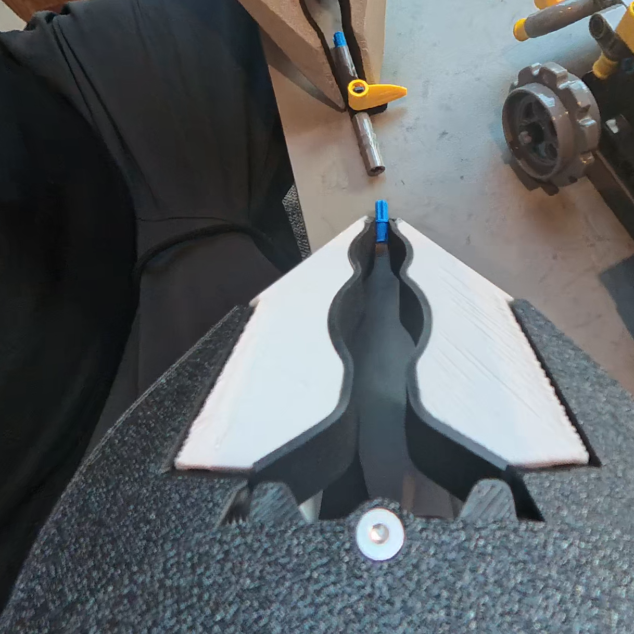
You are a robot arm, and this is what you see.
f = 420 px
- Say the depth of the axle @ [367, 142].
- around 5.9 in
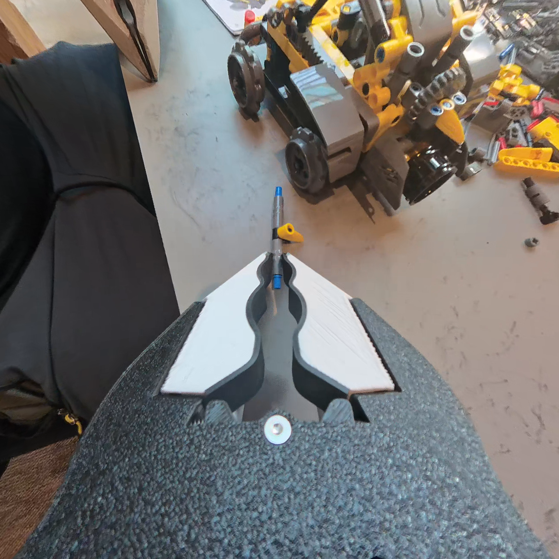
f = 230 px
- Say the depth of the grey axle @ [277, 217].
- around 6.2 in
